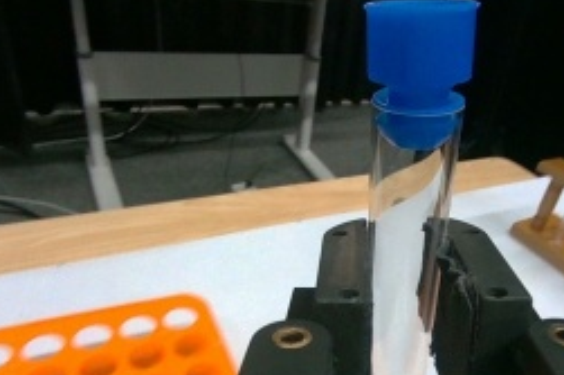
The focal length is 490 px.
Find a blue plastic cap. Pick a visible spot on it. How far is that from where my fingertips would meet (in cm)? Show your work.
Where the fingertips would meet: pixel (396, 277), depth: about 11.4 cm
Blue plastic cap: pixel (419, 25), depth: about 6.1 cm
Ahead = object depth - fingertip depth = 6.1 - 11.4 = -5.3 cm
Right of the fingertips: about -0.2 cm
Down from the fingertips: about -3.5 cm
Distance = sqrt(ahead^2 + right^2 + down^2) = sqrt((-5.3)^2 + (-0.2)^2 + (-3.5)^2) = 6.4 cm
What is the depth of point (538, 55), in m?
1.299
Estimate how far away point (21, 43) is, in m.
1.703
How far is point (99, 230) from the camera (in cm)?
43.6
